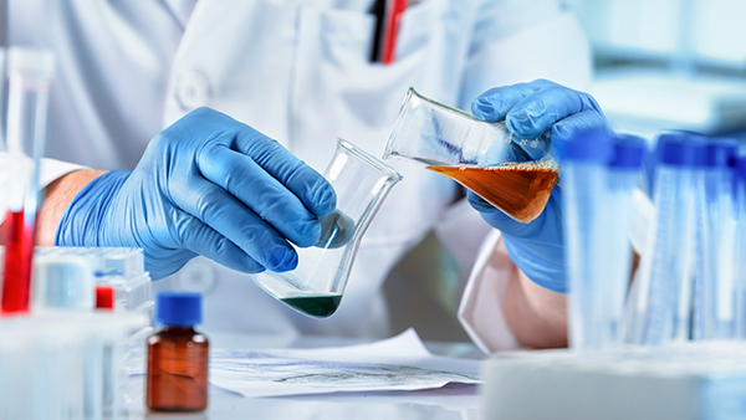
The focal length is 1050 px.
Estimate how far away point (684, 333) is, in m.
0.459
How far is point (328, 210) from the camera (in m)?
0.600
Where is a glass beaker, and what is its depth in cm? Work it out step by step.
Position in the image: (336, 234)
Endpoints: (296, 310), (373, 157)
Size in the image = √((373 - 296)² + (310 - 157)²) = 171 px
Actual size ≈ 9.9 cm
Depth = focal length · actual size / size in the image = 1050 · 9.9 / 171 = 60.8 cm
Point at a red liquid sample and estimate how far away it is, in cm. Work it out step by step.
Position in the image: (509, 185)
Endpoints: (428, 168), (551, 193)
Size in the image = √((551 - 428)² + (193 - 168)²) = 126 px
Actual size ≈ 7.4 cm
Depth = focal length · actual size / size in the image = 1050 · 7.4 / 126 = 61.7 cm
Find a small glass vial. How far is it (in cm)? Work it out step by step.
Position in the image: (178, 356)
Endpoints: (177, 410), (178, 292)
Size in the image = √((178 - 177)² + (410 - 292)²) = 118 px
Actual size ≈ 5.7 cm
Depth = focal length · actual size / size in the image = 1050 · 5.7 / 118 = 50.7 cm
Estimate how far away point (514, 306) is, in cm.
85.3
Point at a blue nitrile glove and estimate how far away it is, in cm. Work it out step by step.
Position in the image: (204, 200)
Endpoints: (65, 210), (333, 190)
Size in the image = √((333 - 65)² + (210 - 190)²) = 269 px
Actual size ≈ 16.7 cm
Depth = focal length · actual size / size in the image = 1050 · 16.7 / 269 = 65.2 cm
